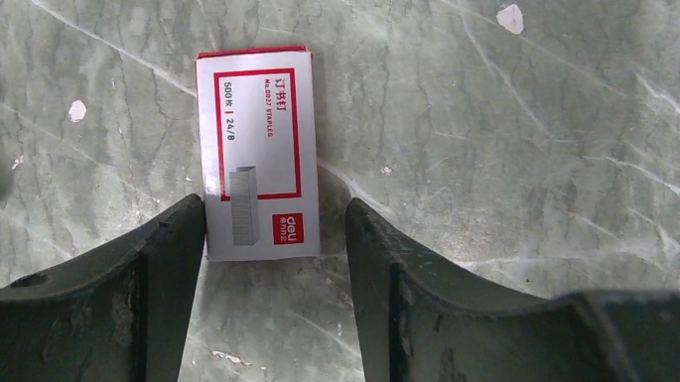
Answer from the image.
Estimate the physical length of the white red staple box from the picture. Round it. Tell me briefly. It measures roughly 0.07 meters.
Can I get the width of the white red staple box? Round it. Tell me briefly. I'd estimate 0.04 meters.
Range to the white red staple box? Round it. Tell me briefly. Depth: 0.14 meters.
